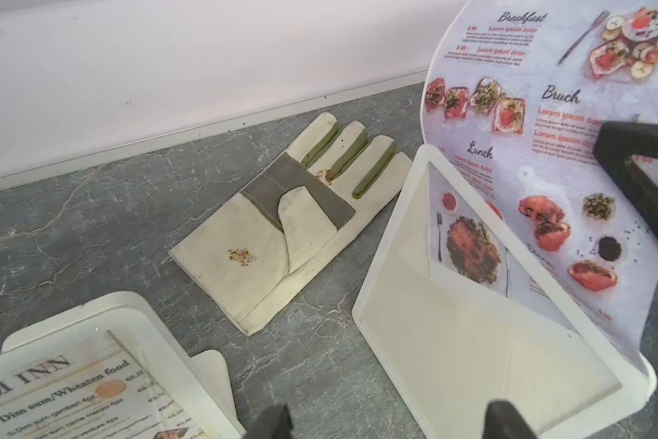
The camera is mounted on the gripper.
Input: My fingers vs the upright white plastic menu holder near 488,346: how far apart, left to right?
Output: 0.069 m to the right
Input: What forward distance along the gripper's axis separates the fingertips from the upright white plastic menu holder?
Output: roughly 0.132 m
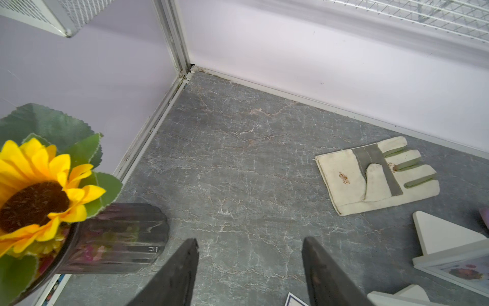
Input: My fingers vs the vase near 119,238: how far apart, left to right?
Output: 0.183 m to the left
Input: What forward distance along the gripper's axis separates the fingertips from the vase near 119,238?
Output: roughly 0.104 m
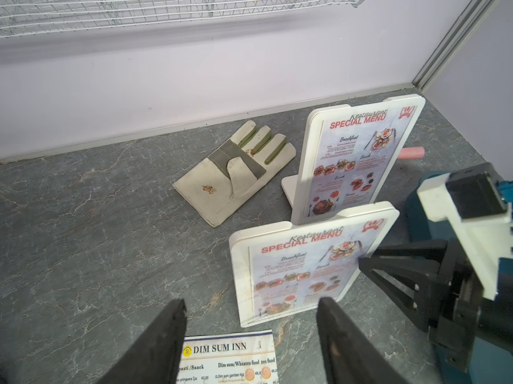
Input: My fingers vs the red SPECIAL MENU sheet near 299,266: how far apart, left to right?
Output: 0.059 m to the right
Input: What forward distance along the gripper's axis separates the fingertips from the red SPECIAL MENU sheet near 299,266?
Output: roughly 0.117 m
